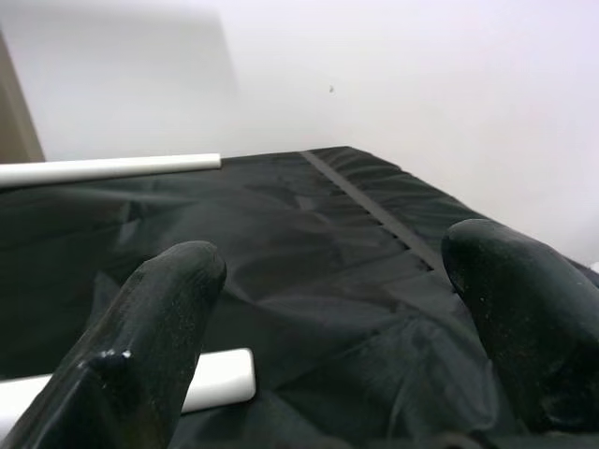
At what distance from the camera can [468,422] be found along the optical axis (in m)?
0.159

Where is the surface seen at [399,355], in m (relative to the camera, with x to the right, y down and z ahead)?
(0.051, 0.072, 0.195)

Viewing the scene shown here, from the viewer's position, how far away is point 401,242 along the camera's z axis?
341mm

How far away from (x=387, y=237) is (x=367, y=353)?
0.558 ft

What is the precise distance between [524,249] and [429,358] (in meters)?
0.137

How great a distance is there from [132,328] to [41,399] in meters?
0.015

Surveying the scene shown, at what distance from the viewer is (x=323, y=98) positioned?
0.718m

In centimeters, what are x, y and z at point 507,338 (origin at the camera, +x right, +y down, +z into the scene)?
(4.1, 2.4, 7.4)

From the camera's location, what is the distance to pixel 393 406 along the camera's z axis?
166mm

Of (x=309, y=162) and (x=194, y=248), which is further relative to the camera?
(x=309, y=162)

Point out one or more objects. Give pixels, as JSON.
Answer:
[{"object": "leg", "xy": [220, 374]}]

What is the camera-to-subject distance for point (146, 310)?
66 mm

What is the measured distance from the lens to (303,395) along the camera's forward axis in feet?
0.564

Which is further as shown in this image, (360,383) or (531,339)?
(360,383)

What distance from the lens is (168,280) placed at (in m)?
0.075

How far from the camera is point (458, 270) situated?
9.4 centimetres

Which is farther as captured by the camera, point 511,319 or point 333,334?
point 333,334
